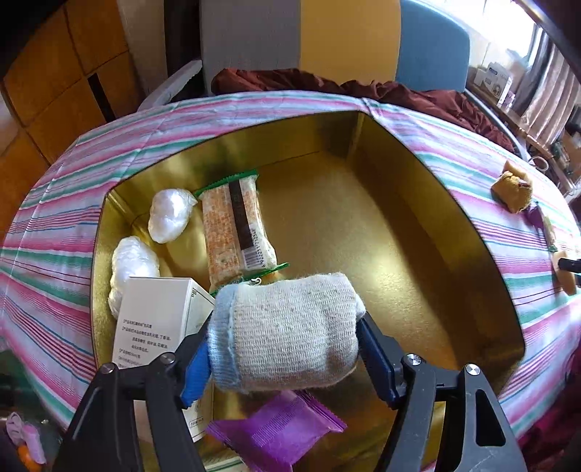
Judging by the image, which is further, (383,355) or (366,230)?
(366,230)

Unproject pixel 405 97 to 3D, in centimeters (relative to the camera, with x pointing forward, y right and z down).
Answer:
(30.2, 22.0, -29.7)

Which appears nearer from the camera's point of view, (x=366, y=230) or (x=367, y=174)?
(x=366, y=230)

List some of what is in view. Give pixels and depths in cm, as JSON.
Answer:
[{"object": "white carton", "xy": [156, 320], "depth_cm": 10.0}, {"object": "rolled grey sock", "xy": [290, 330], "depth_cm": 8.7}, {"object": "cracker pack", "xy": [236, 225], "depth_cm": 16.3}, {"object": "gold box", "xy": [395, 232], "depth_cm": 18.4}]

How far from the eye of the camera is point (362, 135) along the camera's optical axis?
20.6cm

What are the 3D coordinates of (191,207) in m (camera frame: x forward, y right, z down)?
(0.175, -0.083, -0.040)

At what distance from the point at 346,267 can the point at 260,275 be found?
2.66 inches

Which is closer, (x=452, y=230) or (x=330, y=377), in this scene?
(x=330, y=377)

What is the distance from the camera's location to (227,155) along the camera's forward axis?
191 millimetres

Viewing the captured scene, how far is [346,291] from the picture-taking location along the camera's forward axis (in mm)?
99

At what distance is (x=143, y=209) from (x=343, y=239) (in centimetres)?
20.0

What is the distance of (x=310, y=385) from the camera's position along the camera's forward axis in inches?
3.35

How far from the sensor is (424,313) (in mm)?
151

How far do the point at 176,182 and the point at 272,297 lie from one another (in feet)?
0.538

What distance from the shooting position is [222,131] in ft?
0.847

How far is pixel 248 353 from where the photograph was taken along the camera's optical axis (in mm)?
82

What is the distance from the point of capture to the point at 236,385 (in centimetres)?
8.1

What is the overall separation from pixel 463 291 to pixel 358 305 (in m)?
0.132
